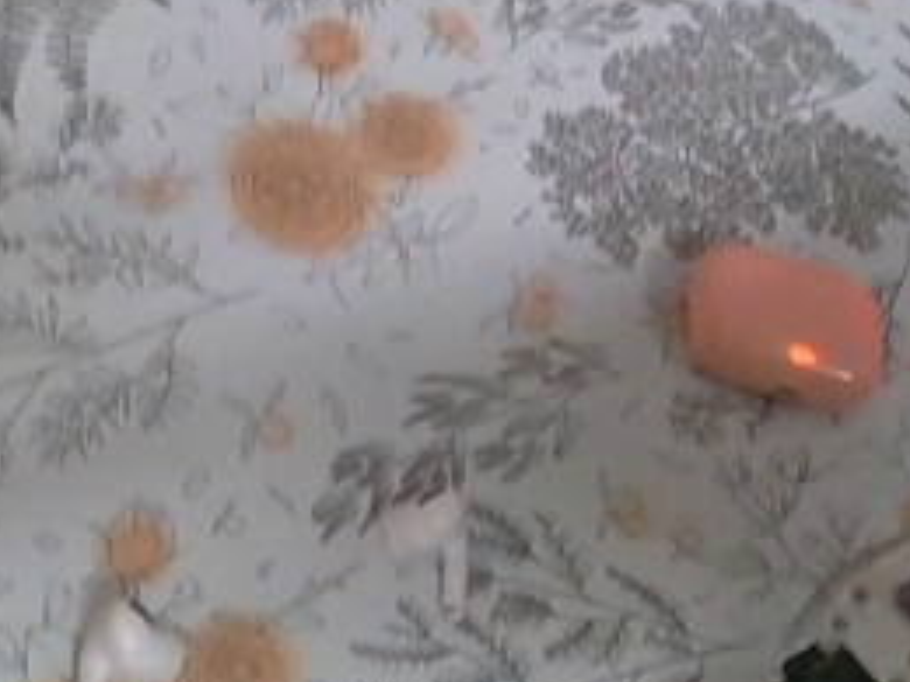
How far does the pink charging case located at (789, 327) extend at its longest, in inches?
~2.4 inches
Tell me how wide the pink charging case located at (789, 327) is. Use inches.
~1.6 inches
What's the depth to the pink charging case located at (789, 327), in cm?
~39.4 centimetres
